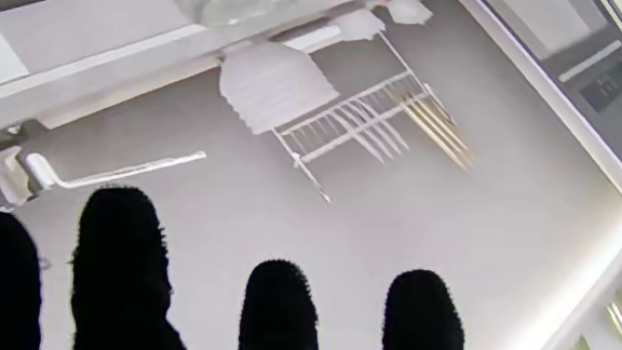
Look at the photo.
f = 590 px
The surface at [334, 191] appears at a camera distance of 51 cm.
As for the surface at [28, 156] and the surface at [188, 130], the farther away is the surface at [188, 130].
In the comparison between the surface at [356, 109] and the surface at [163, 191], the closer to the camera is the surface at [163, 191].
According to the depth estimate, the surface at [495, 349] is 53 cm from the camera.
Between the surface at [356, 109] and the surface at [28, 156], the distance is 30 cm.
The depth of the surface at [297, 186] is 49 cm.
